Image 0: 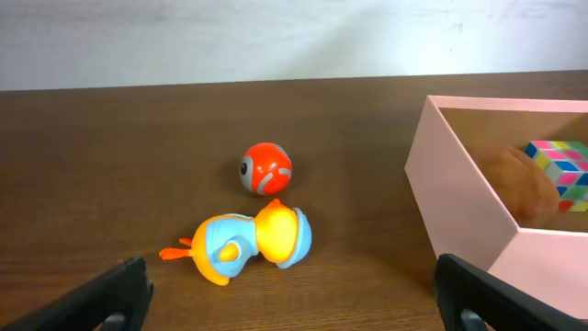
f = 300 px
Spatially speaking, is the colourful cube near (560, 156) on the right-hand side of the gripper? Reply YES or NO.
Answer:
YES
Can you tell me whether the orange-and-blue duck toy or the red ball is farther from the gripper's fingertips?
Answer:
the red ball
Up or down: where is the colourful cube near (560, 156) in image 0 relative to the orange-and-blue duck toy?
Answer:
up
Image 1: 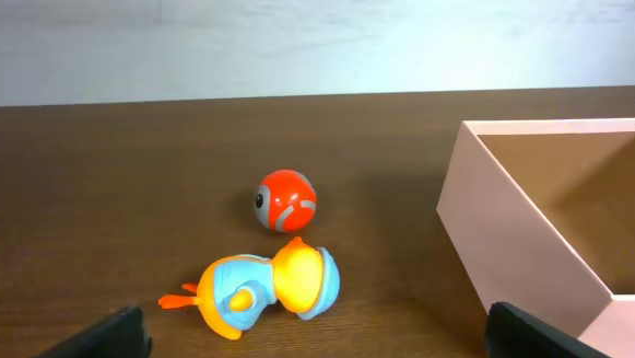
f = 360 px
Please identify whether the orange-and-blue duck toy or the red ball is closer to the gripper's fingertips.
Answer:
the orange-and-blue duck toy
